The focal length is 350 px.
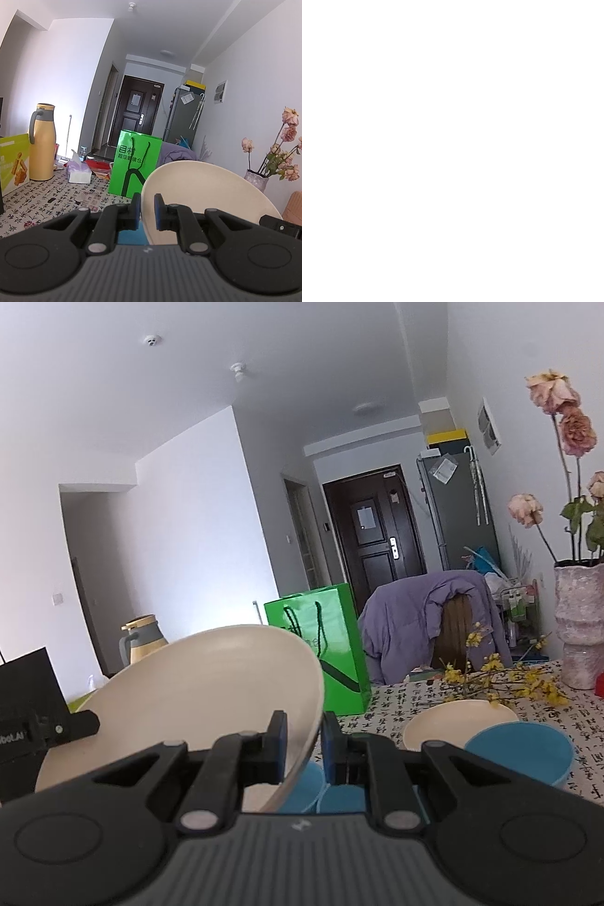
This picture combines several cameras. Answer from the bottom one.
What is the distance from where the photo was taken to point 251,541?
10.418ft

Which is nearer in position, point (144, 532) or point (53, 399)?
point (53, 399)

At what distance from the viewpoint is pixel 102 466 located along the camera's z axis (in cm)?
306.9

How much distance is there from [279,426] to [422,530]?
251.2 cm

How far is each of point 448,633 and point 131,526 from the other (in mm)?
3666

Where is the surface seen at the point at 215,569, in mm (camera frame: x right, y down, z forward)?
(-854, -348, 3361)

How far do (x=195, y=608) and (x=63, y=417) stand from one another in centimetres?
238.0

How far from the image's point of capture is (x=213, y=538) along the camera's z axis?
3.304 meters

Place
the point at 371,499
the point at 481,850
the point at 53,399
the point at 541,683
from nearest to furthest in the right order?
the point at 481,850
the point at 541,683
the point at 53,399
the point at 371,499

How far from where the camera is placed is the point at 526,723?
382 mm

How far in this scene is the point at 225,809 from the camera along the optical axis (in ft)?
0.184

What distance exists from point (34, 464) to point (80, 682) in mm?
2071

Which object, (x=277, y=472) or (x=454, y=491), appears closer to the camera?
(x=454, y=491)

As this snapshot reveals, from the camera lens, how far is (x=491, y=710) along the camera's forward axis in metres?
0.534

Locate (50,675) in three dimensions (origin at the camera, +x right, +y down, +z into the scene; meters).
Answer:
(-0.472, 0.120, 0.509)

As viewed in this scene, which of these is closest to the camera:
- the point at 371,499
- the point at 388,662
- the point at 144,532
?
the point at 388,662

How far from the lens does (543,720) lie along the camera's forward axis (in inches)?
18.66

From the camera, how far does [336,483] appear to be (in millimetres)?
5140

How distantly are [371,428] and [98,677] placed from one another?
14.981 ft

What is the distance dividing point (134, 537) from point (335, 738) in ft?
13.686

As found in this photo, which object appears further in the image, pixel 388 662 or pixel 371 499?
pixel 371 499

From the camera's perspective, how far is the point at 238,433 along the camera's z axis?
3.024 metres

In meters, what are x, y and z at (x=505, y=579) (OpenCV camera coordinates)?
(1.416, -0.204, 2.115)
